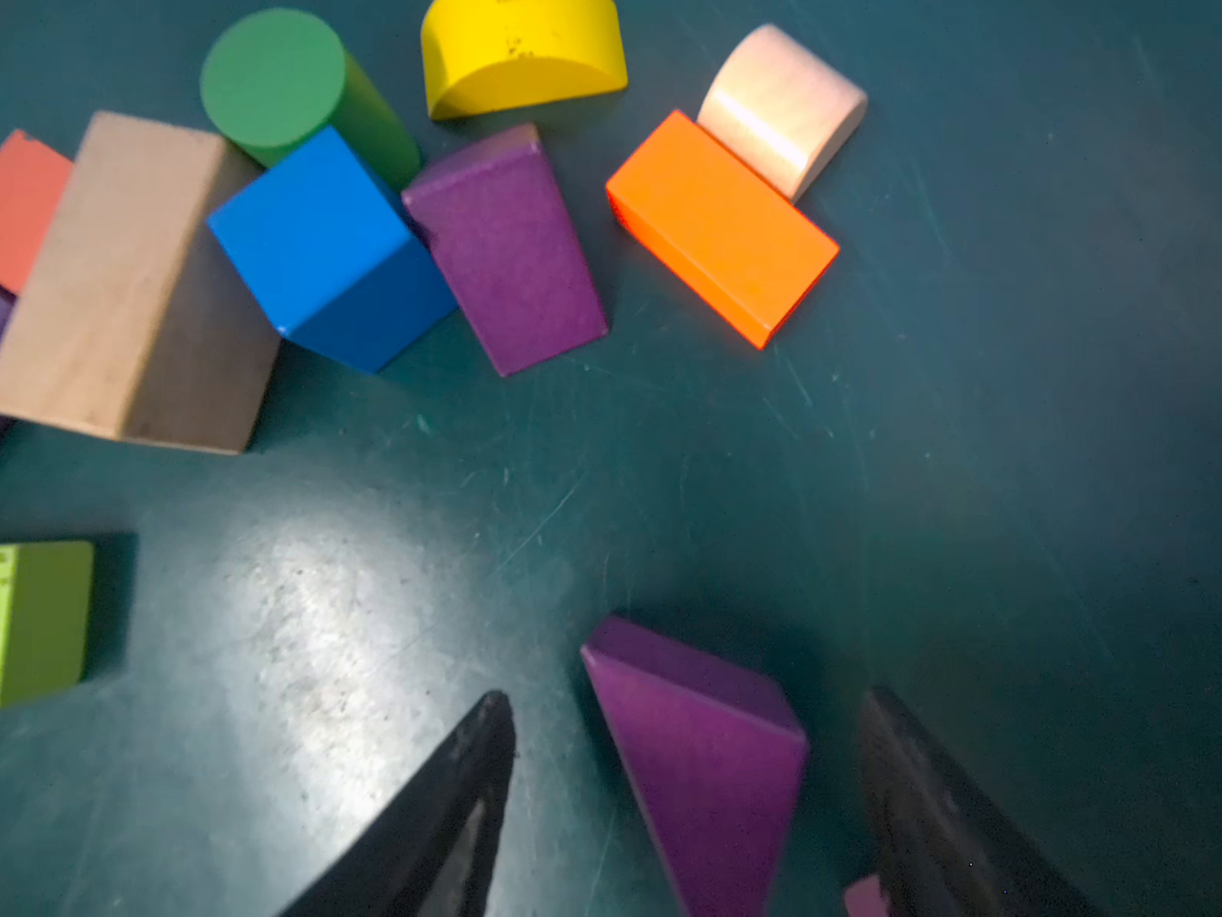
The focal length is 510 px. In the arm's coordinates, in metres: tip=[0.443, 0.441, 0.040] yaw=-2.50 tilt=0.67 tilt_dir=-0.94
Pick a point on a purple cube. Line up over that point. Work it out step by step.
Purple cube: at (487, 208)
Where the gripper would land: (677, 724)
Offset right in the image ~ -0.040 m
Offset up in the image ~ 0.092 m
Image right, in the arm's axes = (cos(yaw), sin(yaw)) = (cos(-2.50), sin(-2.50)) = (-0.801, -0.598)
Image up, in the arm's axes = (-sin(yaw), cos(yaw)) = (0.598, -0.801)
Move = offset right * image right + offset up * image up = -0.040 * (-0.801, -0.598) + 0.092 * (0.598, -0.801) = (0.087, -0.050) m
New position = tip + move = (0.443, 0.441) + (0.087, -0.050) = (0.530, 0.391) m
Distance to move = sqrt(0.087**2 + (-0.050)**2) = 0.100 m
Already lined up (within 0.02 m)? 0.100 >= 0.02, so no
